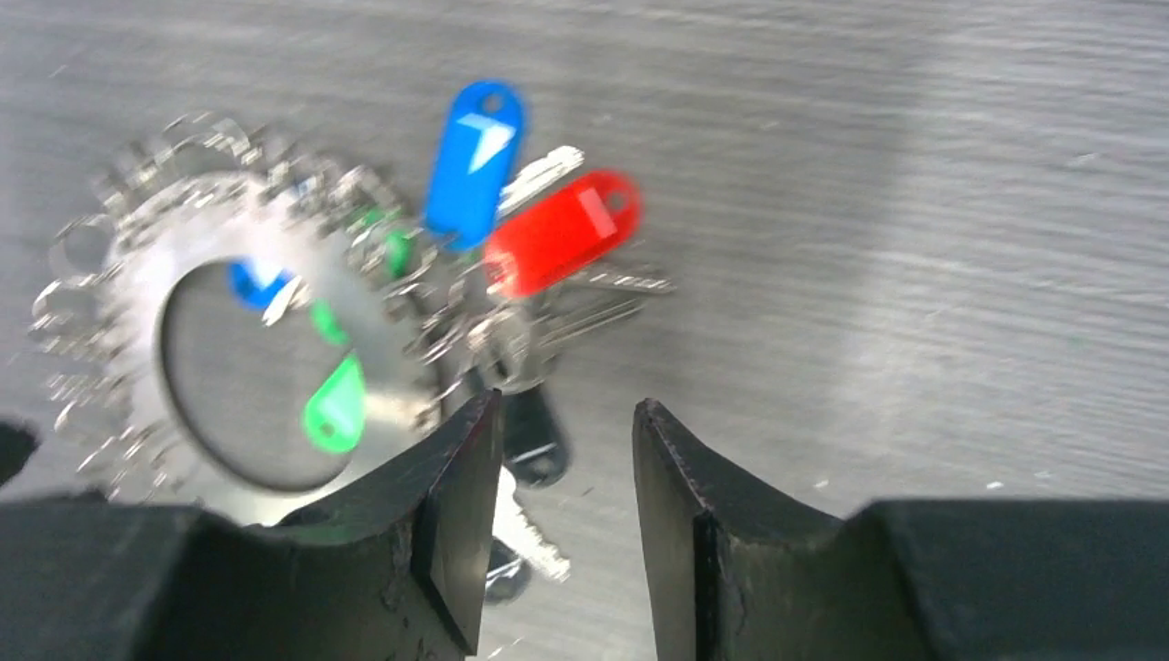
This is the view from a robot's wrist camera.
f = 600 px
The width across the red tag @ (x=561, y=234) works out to 2.2 cm.
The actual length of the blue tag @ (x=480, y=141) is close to 4.9 cm.
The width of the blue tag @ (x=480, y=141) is 2.2 cm.
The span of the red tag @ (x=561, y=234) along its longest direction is 4.9 cm.
